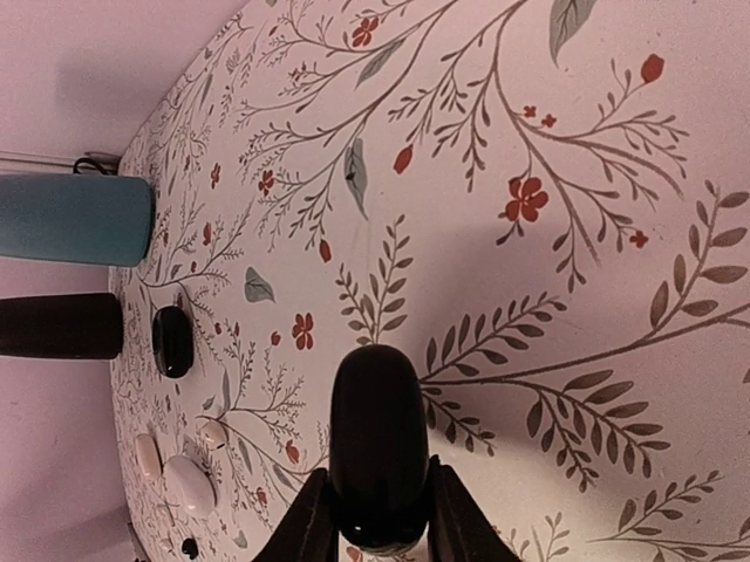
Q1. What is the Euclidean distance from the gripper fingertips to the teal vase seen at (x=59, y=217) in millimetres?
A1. Measured from the fingertips, the teal vase seen at (x=59, y=217) is 371 millimetres away.

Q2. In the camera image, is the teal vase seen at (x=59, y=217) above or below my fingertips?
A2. The teal vase seen at (x=59, y=217) appears above the fingertips in the camera image.

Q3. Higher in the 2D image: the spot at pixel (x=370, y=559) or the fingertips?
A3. In the 2D image, the fingertips appear higher than the spot at pixel (x=370, y=559).

